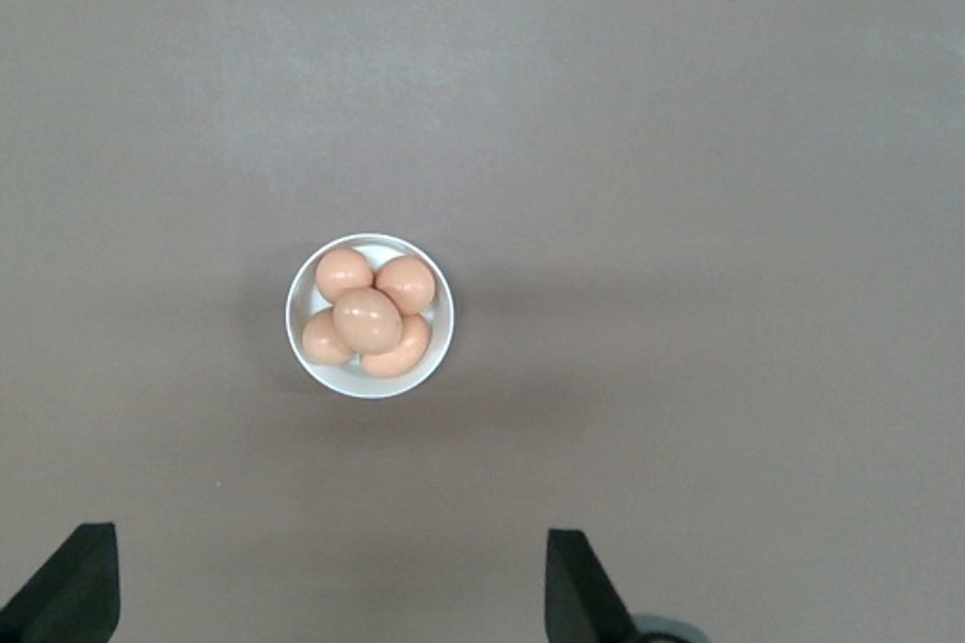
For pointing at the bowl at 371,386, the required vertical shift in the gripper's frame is down.
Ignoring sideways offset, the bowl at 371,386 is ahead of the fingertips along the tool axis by 37 cm.
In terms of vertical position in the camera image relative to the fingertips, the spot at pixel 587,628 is further down.
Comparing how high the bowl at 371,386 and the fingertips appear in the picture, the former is higher.
